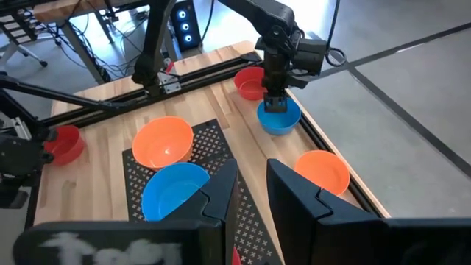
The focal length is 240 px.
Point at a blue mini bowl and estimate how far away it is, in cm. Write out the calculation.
Location: (278, 122)
Edge pixels: (258, 119), (300, 114)
Span in pixels = √((300 - 258)² + (119 - 114)²) = 42 px
Actual span ≈ 11.6 cm
Distance from the camera = focal length × actual span / span in pixels = 240 × 11.6 / 42 = 66.3 cm
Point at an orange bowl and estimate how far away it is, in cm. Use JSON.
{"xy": [163, 142], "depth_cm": 50.2}
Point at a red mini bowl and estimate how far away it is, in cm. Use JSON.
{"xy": [247, 79], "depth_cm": 80.3}
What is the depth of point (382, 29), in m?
2.375
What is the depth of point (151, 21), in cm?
55.9
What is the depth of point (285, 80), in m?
0.583
